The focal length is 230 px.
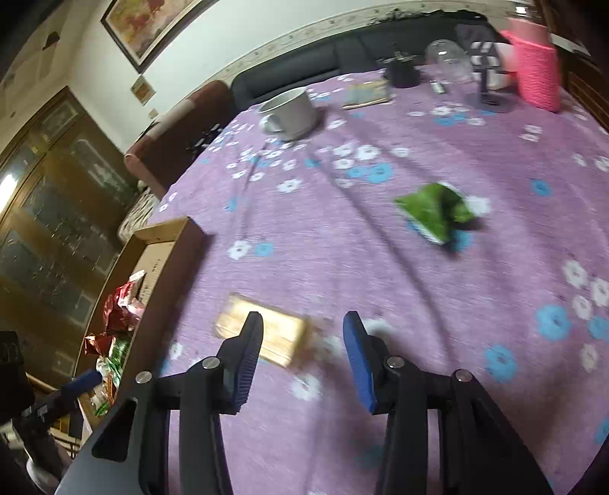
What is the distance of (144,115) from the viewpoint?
6.019 feet

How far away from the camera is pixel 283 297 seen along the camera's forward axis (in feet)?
0.582

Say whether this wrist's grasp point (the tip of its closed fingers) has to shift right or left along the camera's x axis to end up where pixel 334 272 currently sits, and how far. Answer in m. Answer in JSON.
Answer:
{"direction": "right", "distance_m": 0.021}

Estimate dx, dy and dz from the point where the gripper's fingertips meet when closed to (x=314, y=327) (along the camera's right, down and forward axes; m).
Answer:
(0.006, 0.012, 0.023)

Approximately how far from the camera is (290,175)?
0.865ft

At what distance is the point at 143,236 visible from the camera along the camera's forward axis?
33.8cm

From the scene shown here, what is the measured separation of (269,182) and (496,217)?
0.244m

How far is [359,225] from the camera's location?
0.181m

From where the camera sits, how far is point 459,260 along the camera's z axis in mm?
130

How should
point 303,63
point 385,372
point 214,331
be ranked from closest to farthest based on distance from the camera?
point 385,372 → point 214,331 → point 303,63

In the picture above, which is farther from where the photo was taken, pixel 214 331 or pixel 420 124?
pixel 420 124

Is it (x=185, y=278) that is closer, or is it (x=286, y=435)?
(x=286, y=435)

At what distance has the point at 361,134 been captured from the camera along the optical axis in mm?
249

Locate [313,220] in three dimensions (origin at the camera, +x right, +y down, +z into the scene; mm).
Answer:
(9, -31, 207)

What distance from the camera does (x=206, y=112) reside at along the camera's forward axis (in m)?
1.328

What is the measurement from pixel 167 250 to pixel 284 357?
0.264 meters

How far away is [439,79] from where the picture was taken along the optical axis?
0.901ft

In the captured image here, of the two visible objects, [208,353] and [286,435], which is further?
[208,353]

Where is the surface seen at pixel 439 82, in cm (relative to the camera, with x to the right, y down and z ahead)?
(23.6, -30.1, 26.9)

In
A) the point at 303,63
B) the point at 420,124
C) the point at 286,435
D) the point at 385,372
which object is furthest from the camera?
the point at 303,63

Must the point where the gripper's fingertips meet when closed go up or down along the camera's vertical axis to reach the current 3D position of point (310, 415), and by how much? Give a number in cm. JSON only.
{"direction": "down", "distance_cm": 6.0}

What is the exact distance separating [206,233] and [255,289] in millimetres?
134

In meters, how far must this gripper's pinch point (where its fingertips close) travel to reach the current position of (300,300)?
0.040

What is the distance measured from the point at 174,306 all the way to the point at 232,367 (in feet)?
0.648

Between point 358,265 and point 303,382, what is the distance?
89mm

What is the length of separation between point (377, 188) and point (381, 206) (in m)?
0.023

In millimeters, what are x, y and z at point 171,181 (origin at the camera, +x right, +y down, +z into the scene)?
(-810, -457, 1220)
